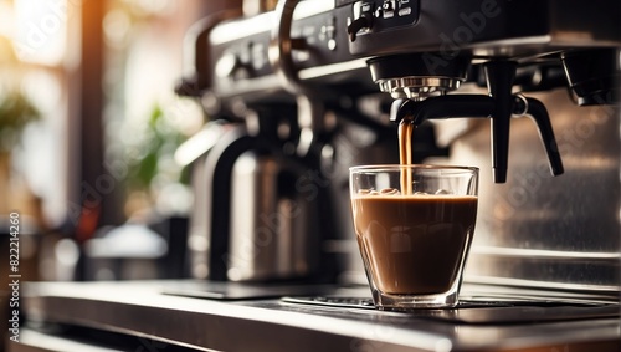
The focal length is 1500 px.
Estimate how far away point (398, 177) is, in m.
0.874
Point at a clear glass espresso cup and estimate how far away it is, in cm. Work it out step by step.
Position in the image: (414, 231)
Edge pixels: (412, 166), (416, 307)
Size in pixels = √((416 − 412)² + (307 − 166)²) = 141 px
Real size ≈ 8.3 cm
Depth = focal length × real size / size in pixels = 1500 × 8.3 / 141 = 88.3 cm
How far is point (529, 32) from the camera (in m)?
0.853
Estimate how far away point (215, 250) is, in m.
1.191
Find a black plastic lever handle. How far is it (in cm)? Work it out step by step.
Position in the image: (545, 134)
Edge pixels: (533, 98), (559, 174)
Size in pixels = √((559 − 533)² + (174 − 98)²) = 80 px
Real size ≈ 4.9 cm
Depth = focal length × real size / size in pixels = 1500 × 4.9 / 80 = 91.9 cm
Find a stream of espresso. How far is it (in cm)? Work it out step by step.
Position in the image: (405, 154)
Edge pixels: (404, 118), (406, 193)
Size in pixels = √((406 − 404)² + (193 − 118)²) = 75 px
Real size ≈ 4.4 cm
Depth = focal length × real size / size in pixels = 1500 × 4.4 / 75 = 88.0 cm
